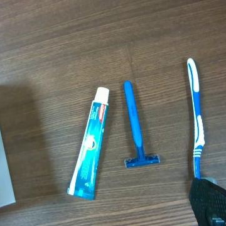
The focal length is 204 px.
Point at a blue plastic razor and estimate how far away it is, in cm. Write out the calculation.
Pixel: (137, 128)
Endpoints: (131, 83), (142, 165)
Apparent size = √((142 - 131)² + (165 - 83)²) = 83 px
True size ≈ 10.7 cm
Distance from the camera = focal length · true size / apparent size = 204 · 10.7 / 83 = 26.3 cm
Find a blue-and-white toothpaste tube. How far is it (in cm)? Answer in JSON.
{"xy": [88, 154], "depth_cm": 25.8}
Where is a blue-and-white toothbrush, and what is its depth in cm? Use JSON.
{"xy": [195, 113], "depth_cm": 25.4}
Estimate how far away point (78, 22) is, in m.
0.33
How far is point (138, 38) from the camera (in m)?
0.30
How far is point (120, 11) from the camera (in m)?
0.32
